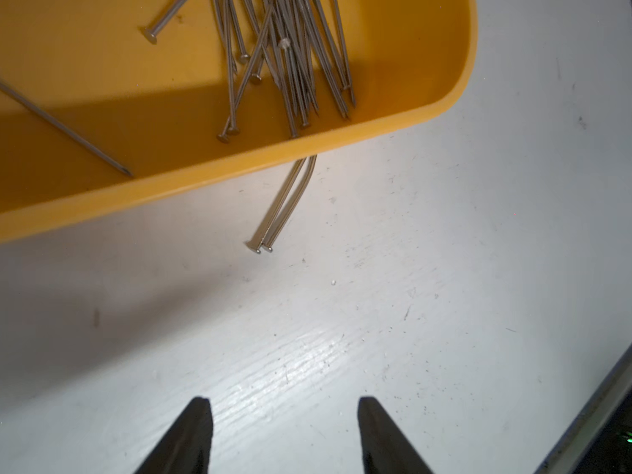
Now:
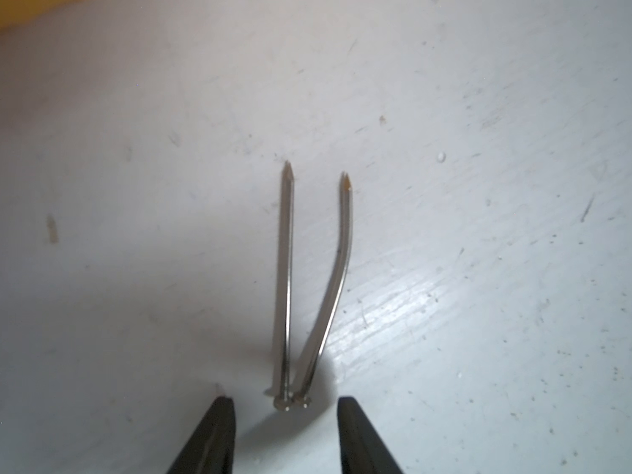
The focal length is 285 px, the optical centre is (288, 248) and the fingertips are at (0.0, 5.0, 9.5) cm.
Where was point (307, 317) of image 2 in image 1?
[253, 376]
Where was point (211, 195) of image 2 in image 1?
[203, 298]
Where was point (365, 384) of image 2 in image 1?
[284, 421]
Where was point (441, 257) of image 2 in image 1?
[332, 339]
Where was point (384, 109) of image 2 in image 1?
[305, 255]
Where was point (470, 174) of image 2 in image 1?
[348, 292]
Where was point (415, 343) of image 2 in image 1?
[315, 393]
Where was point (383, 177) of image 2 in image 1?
[302, 292]
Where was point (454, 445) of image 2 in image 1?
[336, 462]
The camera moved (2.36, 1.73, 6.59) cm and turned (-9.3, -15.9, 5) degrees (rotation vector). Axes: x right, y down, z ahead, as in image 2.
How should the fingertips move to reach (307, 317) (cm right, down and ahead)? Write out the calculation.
Same point in image 1: (253, 376)
Lens distortion: small
With the camera's turn undone = (253, 376) rotated by (9.3, 15.9, -5) degrees = (341, 324)
Shift in x = 341 − 307 = 34 px
Pixels from centre = 341 − 288 = 53 px
Depth = (focal length × move right − pixels from centre × move ahead) ÷ shift = (285 × 2.36 − 53 × 6.59) ÷ 34 = (672.6 − 349.27) ÷ 34 = 323.33 ÷ 34 = 9.5 cm
Right of the camera = (x − centre x) × depth ÷ focal length = (307 − 288) × 9.5 ÷ 285 = 0.6 cm
Down from the camera = (y − centre y) × depth ÷ focal length = (317 − 248) × 9.5 ÷ 285 = 2.3 cm
From the fingertips = (right, down, depth) − fingertips = (0.6, 2.3, 9.5) − (0.0, 5.0, 9.5) = (0.6, -2.7, 0.0) cm
Is that point where the fingertips would close? no
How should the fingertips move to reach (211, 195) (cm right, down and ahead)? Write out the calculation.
Same point in image 1: (203, 298)
Lens distortion: small
With the camera's turn undone = (203, 298) rotated by (9.3, 15.9, -5) degrees = (288, 253)
Shift in x = 288 − 211 = 77 px
Pixels from centre = 288 − 288 = 0 px
Depth = (focal length × move right − pixels from centre × move ahead) ÷ shift = (285 × 2.36 − 0 × 6.59) ÷ 77 = (672.6 − 0) ÷ 77 = 672.6 ÷ 77 = 8.7 cm
Right of the camera = (x − centre x) × depth ÷ focal length = (211 − 288) × 8.7 ÷ 285 = -2.4 cm
Down from the camera = (y − centre y) × depth ÷ focal length = (195 − 248) × 8.7 ÷ 285 = -1.6 cm
From the fingertips = (right, down, depth) − fingertips = (-2.4, -1.6, 8.7) − (0.0, 5.0, 9.5) = (-2.4, -6.6, -0.8) cm
Is that point where the fingertips would close? no
